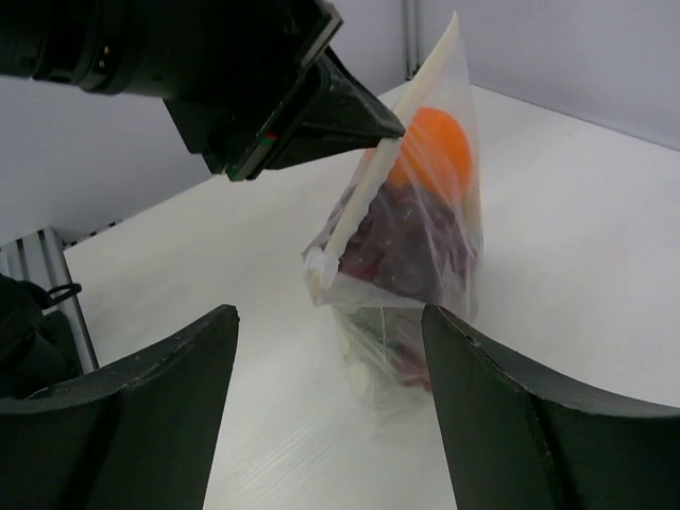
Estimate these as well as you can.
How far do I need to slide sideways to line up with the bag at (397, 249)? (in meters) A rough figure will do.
0.04 m to the right
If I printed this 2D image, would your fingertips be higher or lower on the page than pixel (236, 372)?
Higher
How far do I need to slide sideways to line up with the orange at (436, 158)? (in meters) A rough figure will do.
0.07 m to the right
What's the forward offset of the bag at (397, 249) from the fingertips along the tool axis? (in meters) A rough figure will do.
0.08 m
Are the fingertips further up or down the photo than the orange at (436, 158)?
Down
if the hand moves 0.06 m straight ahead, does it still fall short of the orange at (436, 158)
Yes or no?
Yes
